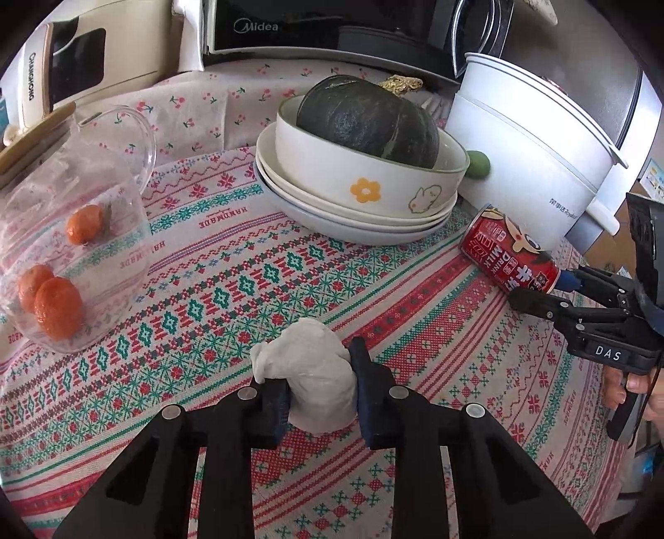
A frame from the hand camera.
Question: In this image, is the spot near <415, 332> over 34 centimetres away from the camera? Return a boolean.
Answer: false

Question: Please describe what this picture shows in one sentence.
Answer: A black gripper holds a crumpled white wad above a patterned tablecloth, with kitchen appliances, stacked bowls and food items around it, while a hand holds another gripping device near a red can on the right.

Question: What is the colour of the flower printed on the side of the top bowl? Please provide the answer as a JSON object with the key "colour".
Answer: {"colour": "orange"}

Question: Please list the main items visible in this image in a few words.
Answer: Microwave, stacked bowls, dark green squash, drink can, clear pitcher, orange fruits, white pot, crumpled white wad, grippers, patterned tablecloth.

